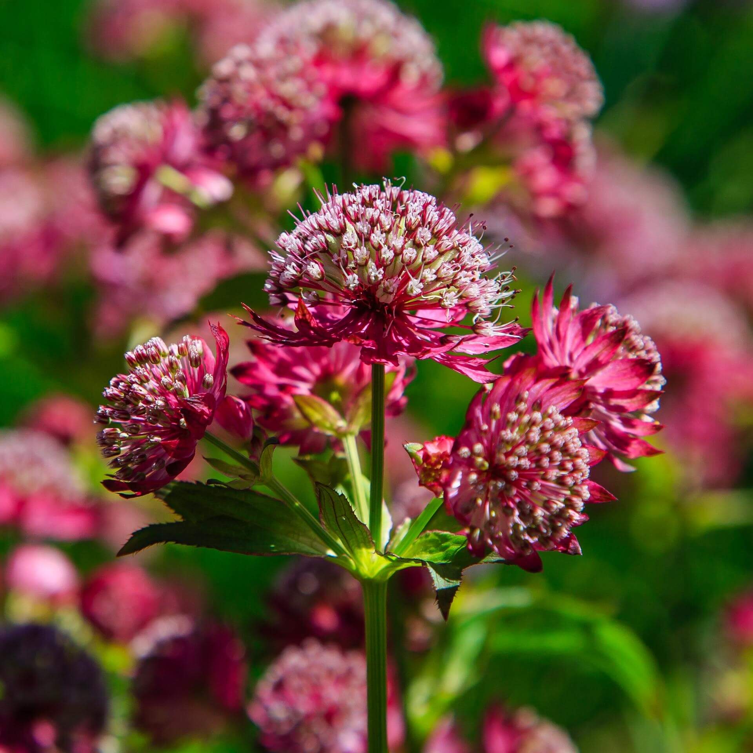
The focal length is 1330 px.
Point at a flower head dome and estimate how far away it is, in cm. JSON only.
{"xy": [390, 282], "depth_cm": 15.1}
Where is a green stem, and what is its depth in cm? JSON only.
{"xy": [376, 454], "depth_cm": 14.8}
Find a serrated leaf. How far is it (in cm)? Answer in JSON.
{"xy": [220, 538], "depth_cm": 14.4}
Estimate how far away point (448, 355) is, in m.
0.15
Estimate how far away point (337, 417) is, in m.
0.16
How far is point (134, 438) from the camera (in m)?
0.15
